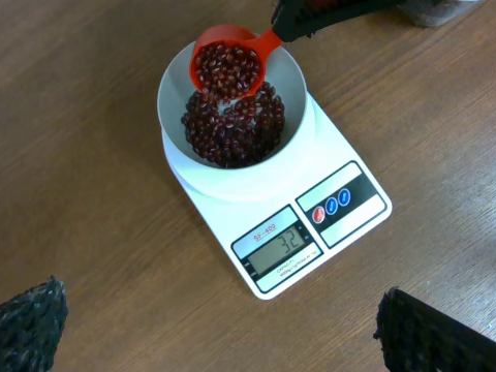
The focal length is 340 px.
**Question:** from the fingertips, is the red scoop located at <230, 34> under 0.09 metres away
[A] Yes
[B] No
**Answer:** [B] No

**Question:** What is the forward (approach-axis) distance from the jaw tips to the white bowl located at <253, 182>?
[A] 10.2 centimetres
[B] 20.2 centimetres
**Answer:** [B] 20.2 centimetres

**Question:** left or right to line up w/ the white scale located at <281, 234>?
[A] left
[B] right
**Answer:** [B] right

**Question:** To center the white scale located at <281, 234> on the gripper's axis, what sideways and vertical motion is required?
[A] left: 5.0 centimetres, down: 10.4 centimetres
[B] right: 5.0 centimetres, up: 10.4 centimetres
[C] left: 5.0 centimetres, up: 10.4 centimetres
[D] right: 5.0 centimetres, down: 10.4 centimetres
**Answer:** [D] right: 5.0 centimetres, down: 10.4 centimetres

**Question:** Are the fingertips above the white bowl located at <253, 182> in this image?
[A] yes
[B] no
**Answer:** [B] no

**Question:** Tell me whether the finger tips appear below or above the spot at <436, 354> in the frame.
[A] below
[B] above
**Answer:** [B] above

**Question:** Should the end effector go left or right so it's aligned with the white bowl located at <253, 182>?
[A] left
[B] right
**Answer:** [B] right

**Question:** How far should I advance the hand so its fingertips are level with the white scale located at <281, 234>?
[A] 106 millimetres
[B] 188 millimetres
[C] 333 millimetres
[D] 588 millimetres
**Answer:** [B] 188 millimetres

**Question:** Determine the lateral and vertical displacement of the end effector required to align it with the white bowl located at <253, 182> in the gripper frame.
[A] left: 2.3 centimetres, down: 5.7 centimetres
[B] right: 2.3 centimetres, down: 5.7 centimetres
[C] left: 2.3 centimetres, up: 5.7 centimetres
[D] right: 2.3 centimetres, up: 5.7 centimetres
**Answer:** [B] right: 2.3 centimetres, down: 5.7 centimetres

